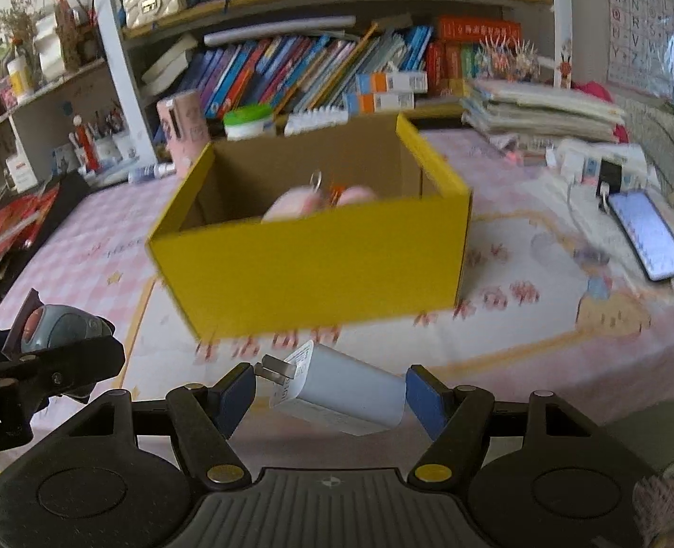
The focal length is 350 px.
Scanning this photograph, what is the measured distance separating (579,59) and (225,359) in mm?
1297

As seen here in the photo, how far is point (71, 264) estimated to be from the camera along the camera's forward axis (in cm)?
46.2

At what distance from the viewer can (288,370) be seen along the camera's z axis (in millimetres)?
132

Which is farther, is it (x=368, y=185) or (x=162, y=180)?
(x=162, y=180)

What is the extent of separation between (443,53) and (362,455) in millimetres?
818

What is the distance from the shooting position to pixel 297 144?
1.330ft

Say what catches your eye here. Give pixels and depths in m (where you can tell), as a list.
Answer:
- white charger plug (341,389): 0.123 m
- phone (648,235)
- open yellow box (313,266): 0.258 m

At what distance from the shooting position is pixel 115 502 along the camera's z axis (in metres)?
0.041

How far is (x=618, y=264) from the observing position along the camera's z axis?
0.324 metres

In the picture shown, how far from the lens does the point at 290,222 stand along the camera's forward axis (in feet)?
0.764

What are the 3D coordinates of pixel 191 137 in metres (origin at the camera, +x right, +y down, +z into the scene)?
(-0.266, -0.254, 0.582)

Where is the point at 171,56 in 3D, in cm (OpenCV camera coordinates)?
(-34.2, -46.3, 58.4)

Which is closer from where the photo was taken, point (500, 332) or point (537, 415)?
point (537, 415)

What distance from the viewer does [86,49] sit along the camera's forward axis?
54.5cm

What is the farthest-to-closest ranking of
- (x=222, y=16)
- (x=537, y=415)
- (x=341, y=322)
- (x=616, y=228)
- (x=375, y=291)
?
(x=222, y=16) → (x=616, y=228) → (x=341, y=322) → (x=375, y=291) → (x=537, y=415)

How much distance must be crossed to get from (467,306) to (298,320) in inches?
6.10

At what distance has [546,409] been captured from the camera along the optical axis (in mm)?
74

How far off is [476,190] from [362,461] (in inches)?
15.78
